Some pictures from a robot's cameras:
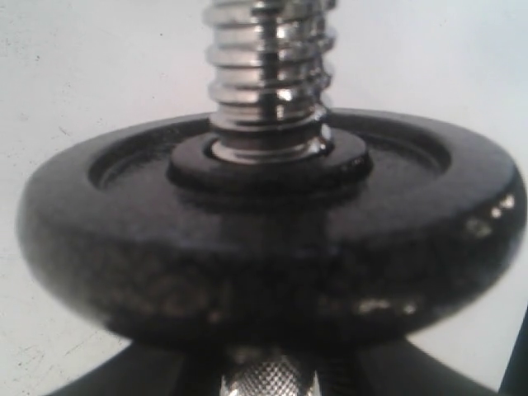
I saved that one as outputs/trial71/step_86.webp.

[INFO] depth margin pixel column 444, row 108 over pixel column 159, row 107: 3 inches
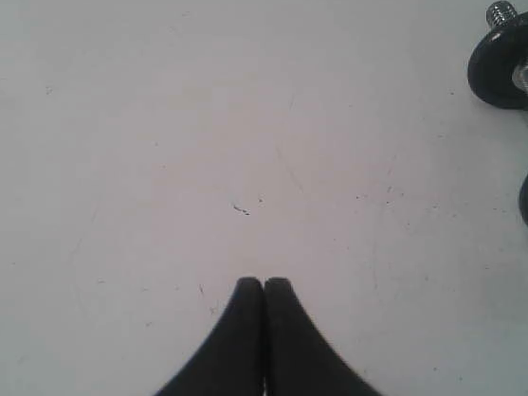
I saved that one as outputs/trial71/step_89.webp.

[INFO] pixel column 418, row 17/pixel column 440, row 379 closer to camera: pixel column 440, row 379
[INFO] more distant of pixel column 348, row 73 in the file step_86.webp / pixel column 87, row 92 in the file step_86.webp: pixel column 348, row 73 in the file step_86.webp
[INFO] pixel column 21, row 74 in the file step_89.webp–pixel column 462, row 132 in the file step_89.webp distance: 16 inches
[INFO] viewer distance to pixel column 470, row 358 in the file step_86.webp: 9 inches
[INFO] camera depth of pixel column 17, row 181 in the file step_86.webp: 6 inches
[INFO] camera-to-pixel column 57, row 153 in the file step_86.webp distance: 6 inches
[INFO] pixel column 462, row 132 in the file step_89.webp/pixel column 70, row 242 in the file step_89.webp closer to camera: pixel column 70, row 242 in the file step_89.webp
